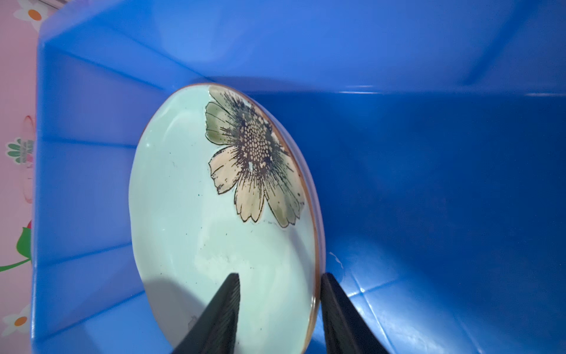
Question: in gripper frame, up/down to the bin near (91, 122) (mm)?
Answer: up by 47 mm

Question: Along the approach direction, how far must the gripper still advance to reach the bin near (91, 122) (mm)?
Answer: ~107 mm

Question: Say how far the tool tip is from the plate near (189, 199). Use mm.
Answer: ~111 mm

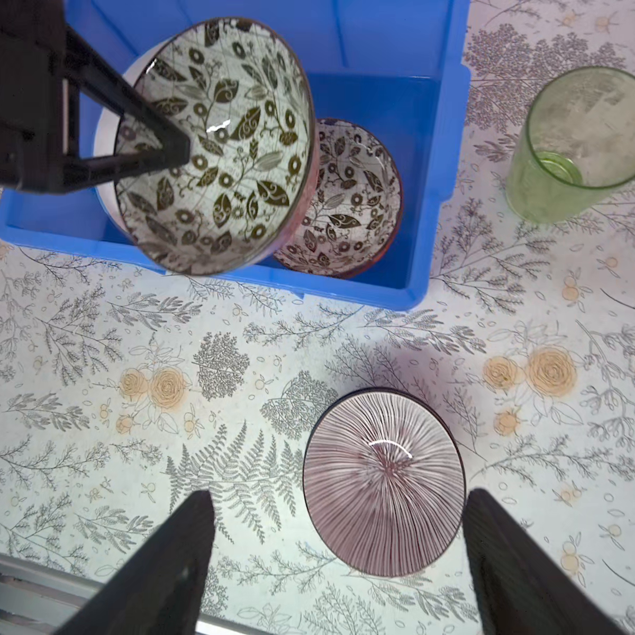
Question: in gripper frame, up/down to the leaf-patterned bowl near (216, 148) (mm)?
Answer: up by 71 mm

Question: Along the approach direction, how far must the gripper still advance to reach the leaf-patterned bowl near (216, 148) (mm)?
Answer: ~180 mm

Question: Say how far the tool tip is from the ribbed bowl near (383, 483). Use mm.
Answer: ~216 mm

